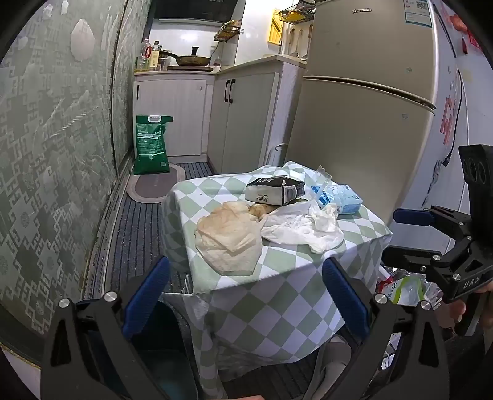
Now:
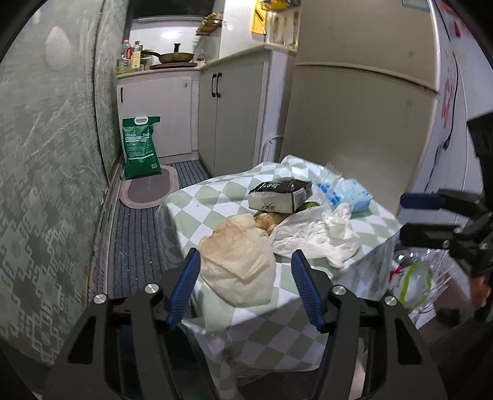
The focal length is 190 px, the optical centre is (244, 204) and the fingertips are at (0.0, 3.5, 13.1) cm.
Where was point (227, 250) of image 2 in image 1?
[221, 226]
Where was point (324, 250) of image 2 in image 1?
[307, 238]
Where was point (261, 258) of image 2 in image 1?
[249, 237]
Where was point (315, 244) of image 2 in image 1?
[299, 233]
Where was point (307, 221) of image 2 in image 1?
[295, 214]
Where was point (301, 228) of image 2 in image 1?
[289, 219]
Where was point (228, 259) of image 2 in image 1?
[220, 234]
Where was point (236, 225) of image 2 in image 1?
[231, 208]
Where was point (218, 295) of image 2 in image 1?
[208, 263]
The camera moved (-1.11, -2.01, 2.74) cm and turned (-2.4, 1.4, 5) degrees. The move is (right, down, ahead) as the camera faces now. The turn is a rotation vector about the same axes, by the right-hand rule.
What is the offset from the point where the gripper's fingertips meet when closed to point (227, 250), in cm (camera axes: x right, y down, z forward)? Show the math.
Same point in image 1: (221, 226)
Lens distortion: small
With the camera's turn undone = (221, 226) rotated by (2.4, -1.4, -5) degrees = (218, 220)
Disparity in y = 220 − 250 = -30 px
Pixels from centre = 220 − 204 = 16 px
Depth = (focal length × move down − pixels from centre × move ahead) ÷ disparity = (190 × (-2.01) − 16 × 2.74) ÷ (-30) = (-381.9 − 43.84) ÷ (-30) = -425.74 ÷ (-30) = 14.2 cm
Right of the camera = (x − centre x) × depth ÷ focal length = (227 − 244) × 14.2 ÷ 190 = -1.3 cm
Down from the camera = (y − centre y) × depth ÷ focal length = (250 − 204) × 14.2 ÷ 190 = 3.4 cm
From the fingertips = (right, down, depth) − fingertips = (-1.3, 3.4, 14.2) − (0.0, 3.5, 13.1) = (-1.3, -0.1, 1.1) cm
Is that point where the fingertips would close? maybe
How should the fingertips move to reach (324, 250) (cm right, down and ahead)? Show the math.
Same point in image 1: (307, 238)
Lens distortion: small
With the camera's turn undone = (307, 238) rotated by (2.4, -1.4, -5) degrees = (304, 224)
Disparity in y = 224 − 250 = -26 px
Pixels from centre = 224 − 204 = 20 px
Depth = (focal length × move down − pixels from centre × move ahead) ÷ disparity = (190 × (-2.01) − 20 × 2.74) ÷ (-26) = (-381.9 − 54.8) ÷ (-26) = -436.7 ÷ (-26) = 16.8 cm
Right of the camera ≈ 7.7 cm
Down from the camera ≈ 4.4 cm
From the fingertips = (right, down, depth) − fingertips = (7.7, 4.4, 16.8) − (0.0, 3.5, 13.1) = (7.7, 0.9, 3.7) cm
Is that point where the fingertips would close? no
